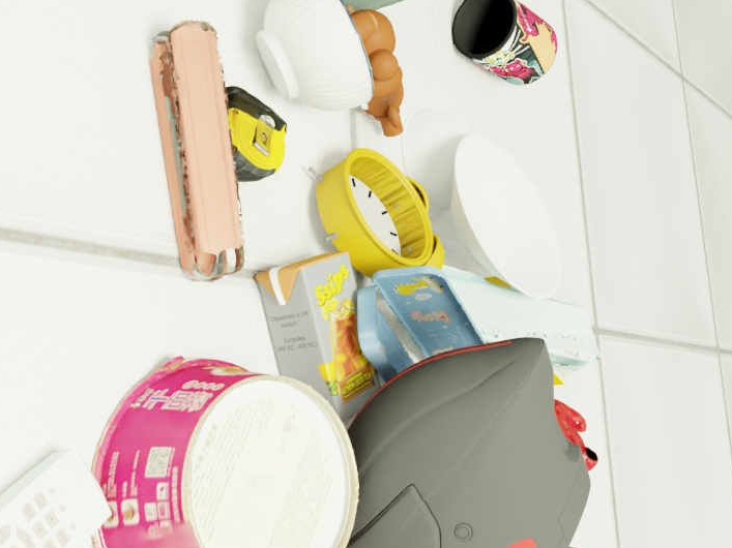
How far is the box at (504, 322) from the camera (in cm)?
90.6
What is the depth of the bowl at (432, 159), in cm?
96.5
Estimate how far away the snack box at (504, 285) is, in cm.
100.5
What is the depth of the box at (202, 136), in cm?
68.4
